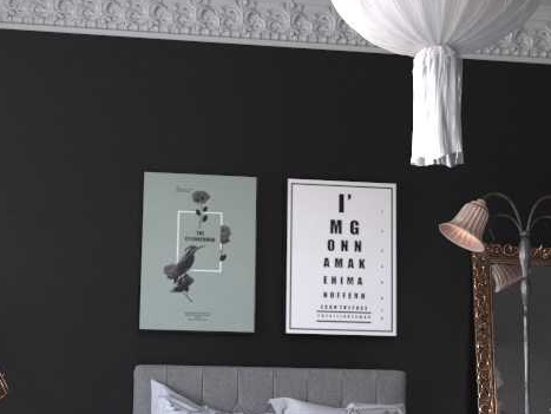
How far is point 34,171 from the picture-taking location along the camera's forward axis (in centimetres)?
691

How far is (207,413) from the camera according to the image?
627cm

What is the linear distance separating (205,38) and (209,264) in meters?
1.57

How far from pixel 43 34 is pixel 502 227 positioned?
3418 millimetres

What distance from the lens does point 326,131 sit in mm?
7282

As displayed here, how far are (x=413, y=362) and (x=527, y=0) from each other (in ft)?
13.2

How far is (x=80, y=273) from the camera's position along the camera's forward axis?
6.83m

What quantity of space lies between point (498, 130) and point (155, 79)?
244 centimetres

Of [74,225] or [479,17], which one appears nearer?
[479,17]

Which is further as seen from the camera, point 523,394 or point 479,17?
point 523,394

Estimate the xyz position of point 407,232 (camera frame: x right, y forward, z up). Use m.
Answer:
(0.91, 7.25, -0.18)

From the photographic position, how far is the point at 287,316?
22.8 ft

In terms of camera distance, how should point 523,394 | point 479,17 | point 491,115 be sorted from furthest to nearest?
point 491,115
point 523,394
point 479,17

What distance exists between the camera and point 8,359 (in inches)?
262

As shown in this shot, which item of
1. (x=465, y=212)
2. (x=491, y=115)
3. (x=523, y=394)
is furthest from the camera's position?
(x=491, y=115)

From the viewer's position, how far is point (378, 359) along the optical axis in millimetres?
7047

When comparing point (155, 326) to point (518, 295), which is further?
point (518, 295)

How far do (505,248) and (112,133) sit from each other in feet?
9.22

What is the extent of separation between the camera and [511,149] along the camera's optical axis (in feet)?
24.5

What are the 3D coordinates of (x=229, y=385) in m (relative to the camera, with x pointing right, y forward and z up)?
(-0.30, 6.68, -1.15)

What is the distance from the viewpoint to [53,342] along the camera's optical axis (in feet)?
22.1

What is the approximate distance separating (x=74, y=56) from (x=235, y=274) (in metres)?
1.83

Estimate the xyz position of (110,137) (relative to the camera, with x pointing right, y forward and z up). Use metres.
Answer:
(-1.11, 7.03, 0.46)
